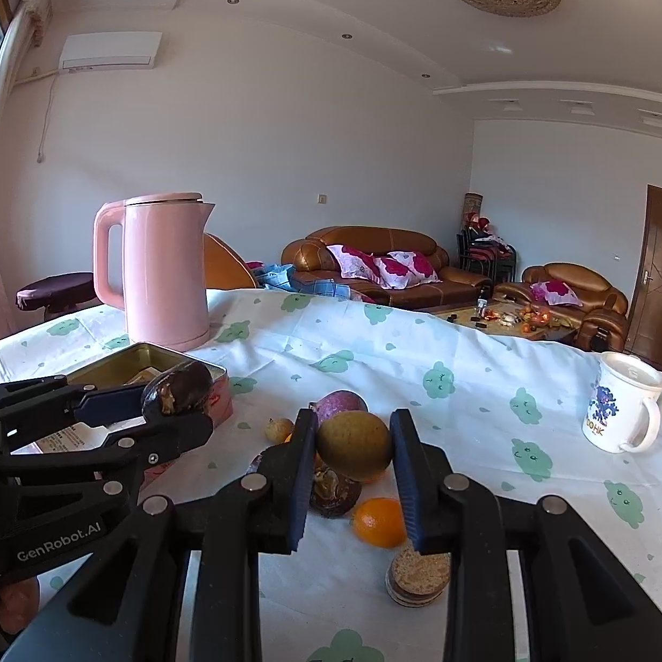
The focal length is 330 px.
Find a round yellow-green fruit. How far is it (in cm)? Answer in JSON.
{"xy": [354, 442], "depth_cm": 10.6}
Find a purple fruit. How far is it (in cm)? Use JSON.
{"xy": [339, 401], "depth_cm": 28.2}
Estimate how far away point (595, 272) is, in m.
2.975
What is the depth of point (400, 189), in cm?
346.2
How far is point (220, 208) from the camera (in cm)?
234.3
